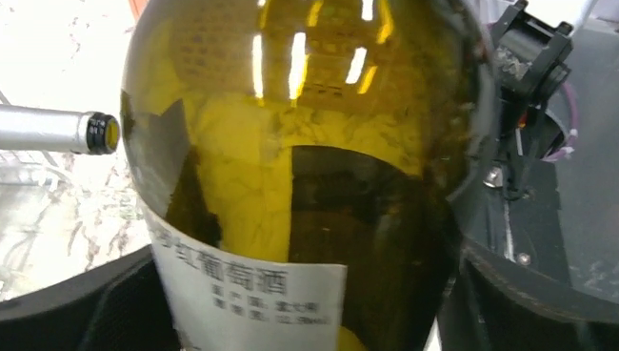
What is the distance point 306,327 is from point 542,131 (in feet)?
1.705

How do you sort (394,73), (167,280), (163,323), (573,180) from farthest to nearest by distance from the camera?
1. (573,180)
2. (163,323)
3. (167,280)
4. (394,73)

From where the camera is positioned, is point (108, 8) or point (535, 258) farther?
point (108, 8)

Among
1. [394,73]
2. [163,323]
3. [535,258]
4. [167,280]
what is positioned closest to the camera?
[394,73]

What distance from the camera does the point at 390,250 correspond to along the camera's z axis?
0.244 ft

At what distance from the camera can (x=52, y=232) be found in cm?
38.6

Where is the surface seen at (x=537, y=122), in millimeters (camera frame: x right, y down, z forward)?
(289, -67, 503)

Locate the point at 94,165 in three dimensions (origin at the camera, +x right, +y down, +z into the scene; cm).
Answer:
(-21.8, -1.0, 43.2)

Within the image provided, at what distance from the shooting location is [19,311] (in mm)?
73

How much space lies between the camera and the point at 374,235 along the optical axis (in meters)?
0.072

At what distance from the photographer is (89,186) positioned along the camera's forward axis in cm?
41.7

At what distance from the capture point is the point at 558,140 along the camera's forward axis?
0.493 metres

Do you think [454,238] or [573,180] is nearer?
[454,238]

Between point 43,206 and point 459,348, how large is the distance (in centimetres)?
41.2

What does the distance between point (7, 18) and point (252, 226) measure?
0.652 m

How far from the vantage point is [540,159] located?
0.474m

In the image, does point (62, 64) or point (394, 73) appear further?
point (62, 64)

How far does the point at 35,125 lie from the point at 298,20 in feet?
0.864

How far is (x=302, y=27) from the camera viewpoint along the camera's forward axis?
0.065 metres

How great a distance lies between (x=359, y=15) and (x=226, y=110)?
26mm

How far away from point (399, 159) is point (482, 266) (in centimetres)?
4.6

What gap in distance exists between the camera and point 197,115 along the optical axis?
69mm

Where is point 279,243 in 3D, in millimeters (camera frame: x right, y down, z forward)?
(-5, 11, 70)
